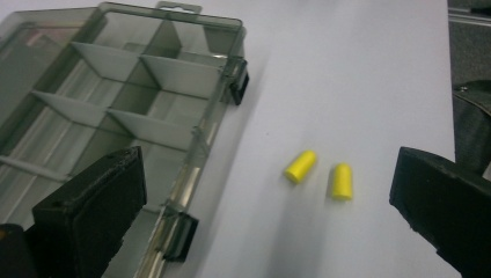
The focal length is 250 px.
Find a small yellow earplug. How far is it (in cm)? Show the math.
Position in the image: (342, 187)
Edges: (342, 163), (342, 199)
Size in pixels = 199 - 163 = 36 px
Actual size ≈ 2.5 cm
Depth = focal length × actual size / size in pixels = 250 × 2.5 / 36 = 17.4 cm
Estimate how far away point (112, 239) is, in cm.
6.8
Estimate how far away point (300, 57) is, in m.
0.229
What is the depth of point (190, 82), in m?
0.198
